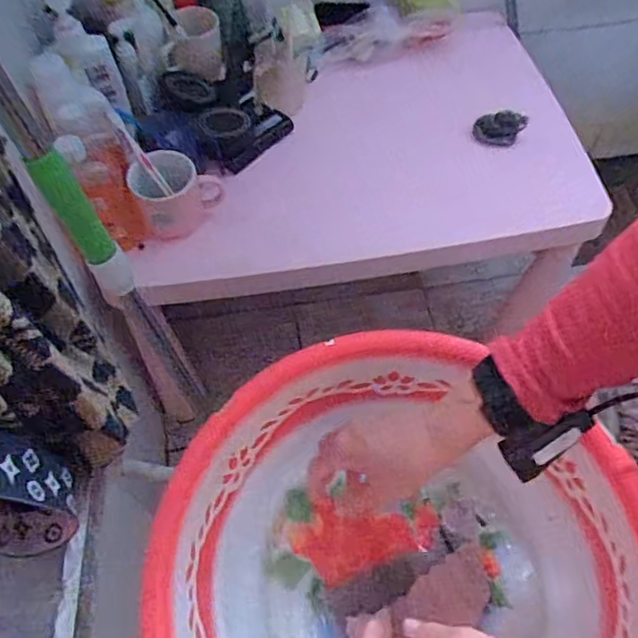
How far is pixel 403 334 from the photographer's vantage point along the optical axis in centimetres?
53.7

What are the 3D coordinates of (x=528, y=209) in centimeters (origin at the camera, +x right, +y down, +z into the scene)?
(45.1, -23.6, 126.9)

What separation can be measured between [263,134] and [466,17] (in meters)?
0.438

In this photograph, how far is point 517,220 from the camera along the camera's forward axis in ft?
4.189

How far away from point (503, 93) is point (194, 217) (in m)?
0.699

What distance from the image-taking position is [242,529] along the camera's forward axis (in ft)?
1.888

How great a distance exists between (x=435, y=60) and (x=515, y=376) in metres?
0.842

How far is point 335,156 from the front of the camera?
3.523 feet

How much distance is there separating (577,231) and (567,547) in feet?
1.621

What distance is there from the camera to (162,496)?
0.496m

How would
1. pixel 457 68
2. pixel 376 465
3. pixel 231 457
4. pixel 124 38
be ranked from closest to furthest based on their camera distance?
pixel 376 465 < pixel 231 457 < pixel 124 38 < pixel 457 68

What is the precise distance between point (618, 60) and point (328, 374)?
46.06 inches

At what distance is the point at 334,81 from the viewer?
1.004 meters

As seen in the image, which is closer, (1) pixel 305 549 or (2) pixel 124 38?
(1) pixel 305 549

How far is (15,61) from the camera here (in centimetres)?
66.1

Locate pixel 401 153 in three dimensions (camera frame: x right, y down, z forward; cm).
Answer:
(16.0, -32.1, 114.2)

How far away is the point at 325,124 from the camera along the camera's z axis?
3.383 feet

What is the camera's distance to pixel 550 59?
4.012 ft

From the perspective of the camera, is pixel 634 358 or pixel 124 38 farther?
pixel 124 38

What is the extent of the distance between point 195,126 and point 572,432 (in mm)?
700

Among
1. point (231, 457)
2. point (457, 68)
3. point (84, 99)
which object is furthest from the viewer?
point (457, 68)

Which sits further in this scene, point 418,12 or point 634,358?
point 418,12

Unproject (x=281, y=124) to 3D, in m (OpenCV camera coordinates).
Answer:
(-0.059, -0.312, 0.944)
